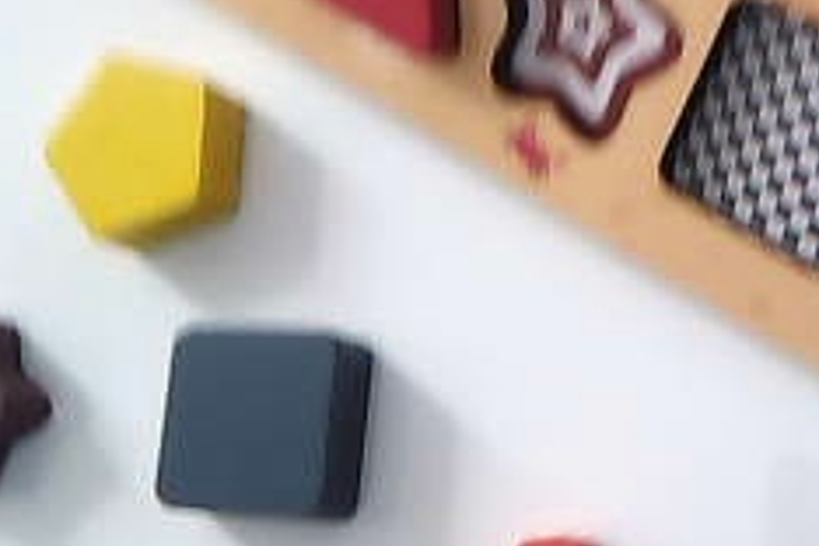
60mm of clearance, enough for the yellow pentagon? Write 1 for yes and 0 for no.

1

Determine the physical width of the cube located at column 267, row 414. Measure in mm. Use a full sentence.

The estimated width of the cube located at column 267, row 414 is 34mm.

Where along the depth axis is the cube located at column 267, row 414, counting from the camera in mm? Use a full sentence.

The image puts the cube located at column 267, row 414 at a depth of 262mm.

